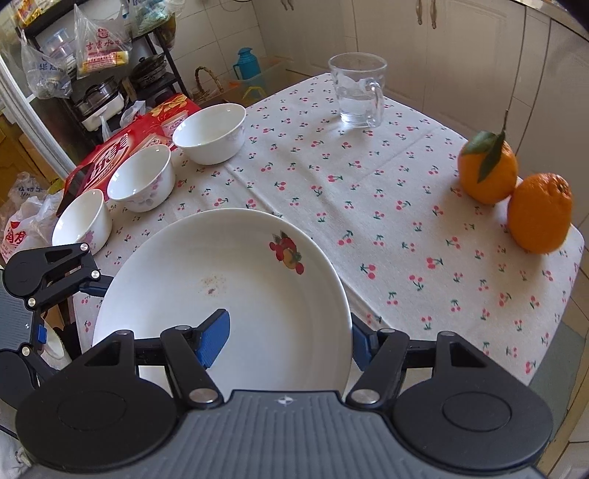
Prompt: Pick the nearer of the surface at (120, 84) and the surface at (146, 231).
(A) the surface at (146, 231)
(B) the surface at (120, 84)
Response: (A) the surface at (146, 231)

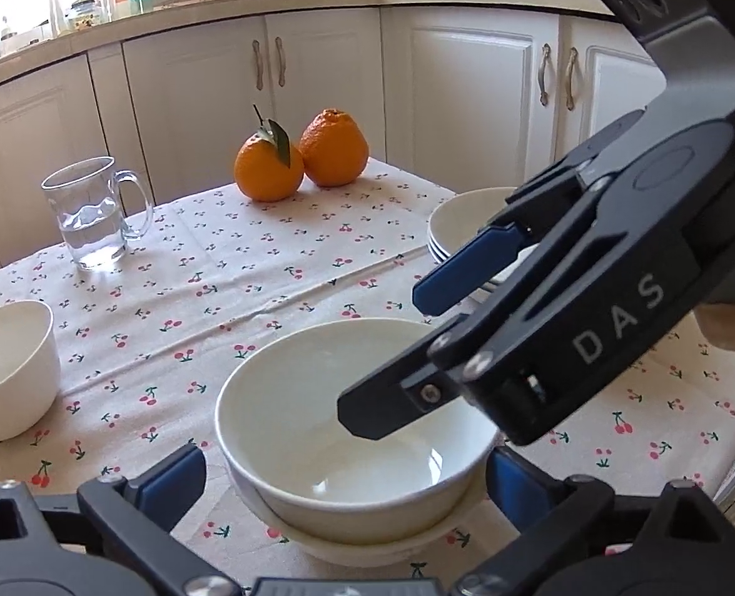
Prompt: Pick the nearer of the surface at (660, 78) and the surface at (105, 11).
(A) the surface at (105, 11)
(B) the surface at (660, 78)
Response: (B) the surface at (660, 78)

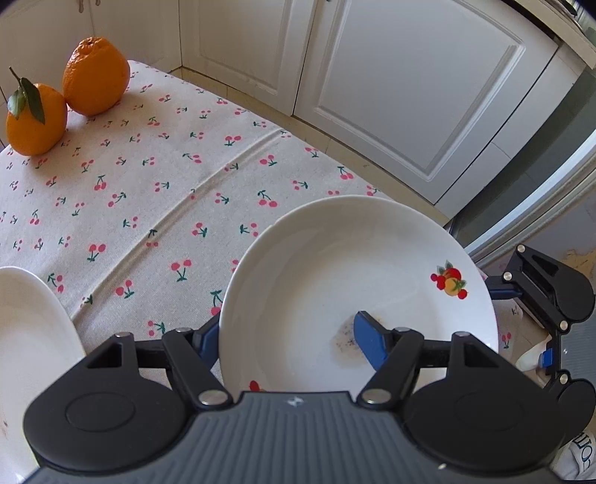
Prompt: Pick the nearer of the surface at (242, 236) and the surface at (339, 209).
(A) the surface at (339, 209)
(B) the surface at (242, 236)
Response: (A) the surface at (339, 209)

